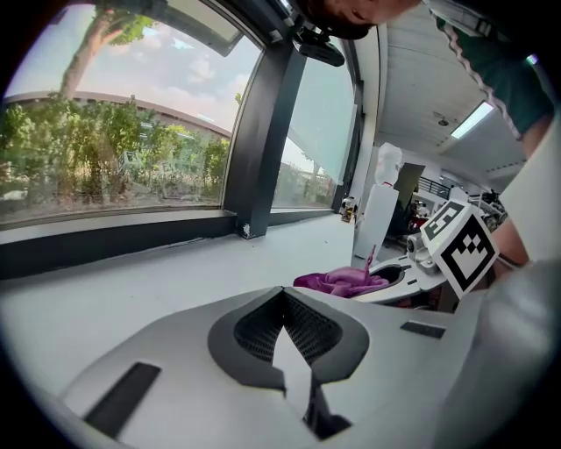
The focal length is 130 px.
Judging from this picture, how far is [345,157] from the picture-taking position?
59.93 inches

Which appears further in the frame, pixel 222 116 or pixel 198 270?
pixel 222 116

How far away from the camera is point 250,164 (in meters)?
0.292

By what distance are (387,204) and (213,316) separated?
164.3 cm

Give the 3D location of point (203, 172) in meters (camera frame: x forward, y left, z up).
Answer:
(0.300, 0.199, 0.134)

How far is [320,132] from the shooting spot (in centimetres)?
74.9

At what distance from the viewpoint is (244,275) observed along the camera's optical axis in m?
0.202

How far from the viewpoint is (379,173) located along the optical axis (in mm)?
1210

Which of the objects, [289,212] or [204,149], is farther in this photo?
[289,212]

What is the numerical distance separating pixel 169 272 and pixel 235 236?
0.183 m

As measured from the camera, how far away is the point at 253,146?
28.1 cm

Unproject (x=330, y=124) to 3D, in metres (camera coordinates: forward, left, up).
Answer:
(0.841, -0.374, 0.772)

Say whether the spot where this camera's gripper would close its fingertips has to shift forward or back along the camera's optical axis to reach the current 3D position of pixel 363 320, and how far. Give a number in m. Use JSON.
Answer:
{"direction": "back", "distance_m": 0.056}

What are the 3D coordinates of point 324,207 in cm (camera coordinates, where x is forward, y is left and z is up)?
(142.2, -48.2, 19.0)

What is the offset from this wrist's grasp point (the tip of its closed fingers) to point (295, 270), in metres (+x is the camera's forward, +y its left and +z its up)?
(0.143, -0.021, -0.038)

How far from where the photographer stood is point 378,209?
124.8cm

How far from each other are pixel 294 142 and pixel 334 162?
33.16 inches

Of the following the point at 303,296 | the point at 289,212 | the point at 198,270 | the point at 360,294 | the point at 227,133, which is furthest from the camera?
the point at 289,212

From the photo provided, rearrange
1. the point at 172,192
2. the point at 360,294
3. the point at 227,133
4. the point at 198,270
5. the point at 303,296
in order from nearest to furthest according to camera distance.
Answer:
the point at 303,296 → the point at 360,294 → the point at 198,270 → the point at 172,192 → the point at 227,133

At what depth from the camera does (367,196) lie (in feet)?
7.222

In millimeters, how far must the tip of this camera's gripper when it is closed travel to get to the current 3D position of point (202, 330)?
77

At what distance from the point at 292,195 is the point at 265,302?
2.188 feet

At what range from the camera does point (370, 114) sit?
1.806 m

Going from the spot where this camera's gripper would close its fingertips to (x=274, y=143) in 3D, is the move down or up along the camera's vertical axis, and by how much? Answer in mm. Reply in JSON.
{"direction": "up", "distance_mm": 247}

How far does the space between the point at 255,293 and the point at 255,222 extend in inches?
9.66

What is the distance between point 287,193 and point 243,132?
0.394 m
